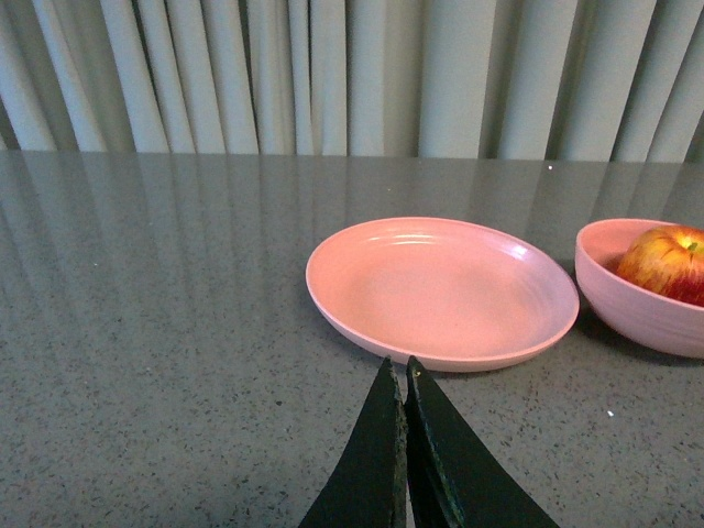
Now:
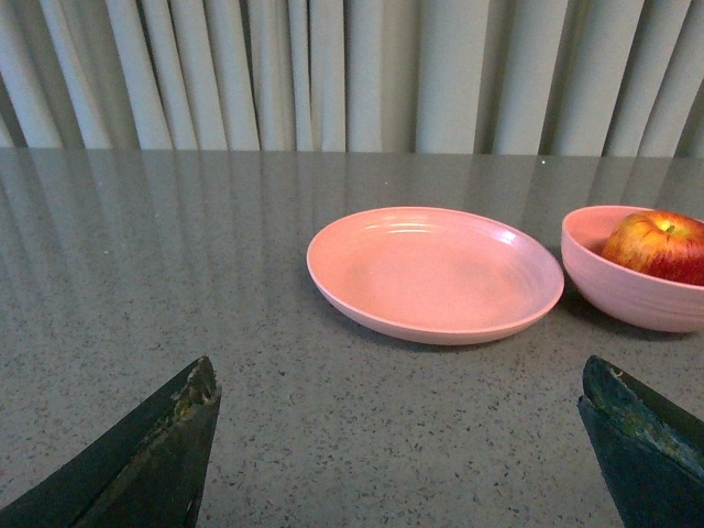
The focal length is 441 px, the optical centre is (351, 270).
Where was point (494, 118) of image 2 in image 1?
[499, 121]
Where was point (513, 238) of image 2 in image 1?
[524, 252]
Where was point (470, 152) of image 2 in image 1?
[475, 156]
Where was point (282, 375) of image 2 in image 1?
[278, 405]
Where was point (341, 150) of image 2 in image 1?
[342, 154]
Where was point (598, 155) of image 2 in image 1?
[607, 160]
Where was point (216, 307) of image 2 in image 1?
[209, 326]
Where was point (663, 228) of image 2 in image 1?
[685, 245]
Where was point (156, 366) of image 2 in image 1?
[144, 394]
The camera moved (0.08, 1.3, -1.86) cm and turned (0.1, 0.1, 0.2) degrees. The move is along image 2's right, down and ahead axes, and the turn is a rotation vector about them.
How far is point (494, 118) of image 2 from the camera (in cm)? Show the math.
In image 1: (499, 121)
Lens distortion: small
Corrected for the turn = (499, 121) rotated by (-0.1, -0.1, -0.2) degrees = (498, 121)
Parallax in x = 498 − 494 = 4 px, too small to triangulate
Estimated depth ≈ 72.7 cm
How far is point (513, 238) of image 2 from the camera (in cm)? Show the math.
In image 1: (524, 252)
Lens distortion: small
Corrected for the turn = (524, 252) rotated by (-0.1, -0.1, -0.2) degrees = (523, 252)
Parallax in y = 252 − 238 = 14 px
Pixels from centre = 252 − 270 = -18 px
Depth = (focal length × move down − pixels from centre × move ahead) ÷ parallax = (441 × 1.3 − (-18) × (-1.86)) ÷ 14 = (573.3 − 33.48) ÷ 14 = 539.82 ÷ 14 = 38.6 cm
